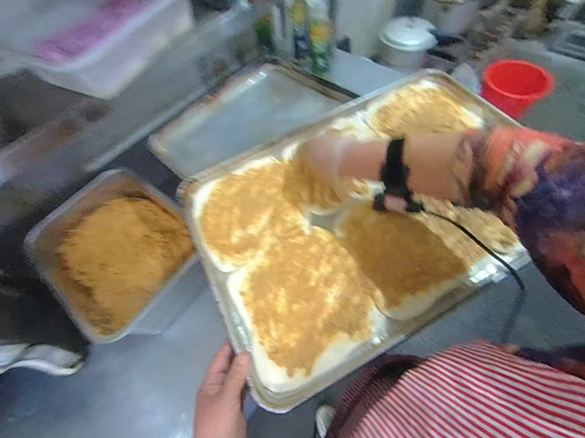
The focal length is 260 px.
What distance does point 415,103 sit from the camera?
0.560 metres

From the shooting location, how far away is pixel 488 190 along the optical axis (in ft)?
0.919

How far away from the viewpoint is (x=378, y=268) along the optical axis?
1.321ft

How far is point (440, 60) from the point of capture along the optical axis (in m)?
1.625

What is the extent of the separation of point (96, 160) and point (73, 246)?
349 mm

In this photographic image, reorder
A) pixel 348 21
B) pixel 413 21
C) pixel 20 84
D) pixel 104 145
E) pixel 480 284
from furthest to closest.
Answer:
pixel 348 21, pixel 413 21, pixel 104 145, pixel 20 84, pixel 480 284

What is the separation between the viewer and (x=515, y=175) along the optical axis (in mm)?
253

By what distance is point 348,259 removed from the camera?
1.358ft

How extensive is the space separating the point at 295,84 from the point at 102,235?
58.4 centimetres

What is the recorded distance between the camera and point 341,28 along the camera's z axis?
64.76 inches

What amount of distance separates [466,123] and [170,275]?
68.9cm

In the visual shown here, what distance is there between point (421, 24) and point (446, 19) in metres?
0.263

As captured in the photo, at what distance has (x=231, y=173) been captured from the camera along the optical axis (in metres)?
0.512

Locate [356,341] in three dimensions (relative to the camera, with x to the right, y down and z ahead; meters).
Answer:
(0.088, 0.167, 0.360)

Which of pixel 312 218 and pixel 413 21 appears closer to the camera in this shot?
pixel 312 218

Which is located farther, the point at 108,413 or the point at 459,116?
the point at 108,413

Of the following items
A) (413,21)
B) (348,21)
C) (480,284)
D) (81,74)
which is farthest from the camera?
(348,21)

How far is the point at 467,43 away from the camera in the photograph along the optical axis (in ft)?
5.256

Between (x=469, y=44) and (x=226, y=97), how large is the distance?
1.724 m

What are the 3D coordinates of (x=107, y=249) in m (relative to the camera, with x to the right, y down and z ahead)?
(-0.426, 0.070, 0.608)

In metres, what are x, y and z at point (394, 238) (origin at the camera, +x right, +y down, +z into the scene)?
(0.162, 0.031, 0.421)

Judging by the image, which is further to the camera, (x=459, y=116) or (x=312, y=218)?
(x=459, y=116)

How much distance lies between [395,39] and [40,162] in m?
1.592
